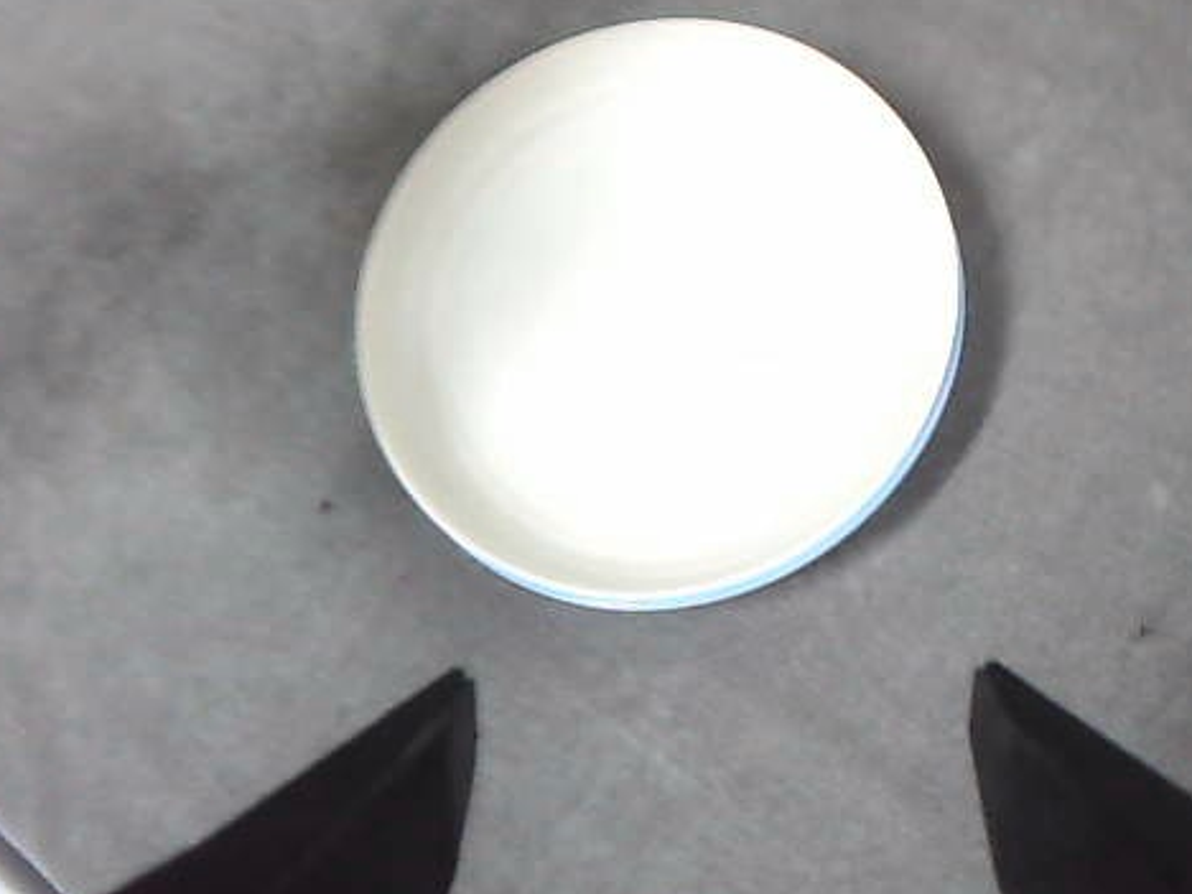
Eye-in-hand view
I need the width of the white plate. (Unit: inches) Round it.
8 in.
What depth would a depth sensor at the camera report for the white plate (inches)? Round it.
16 in.
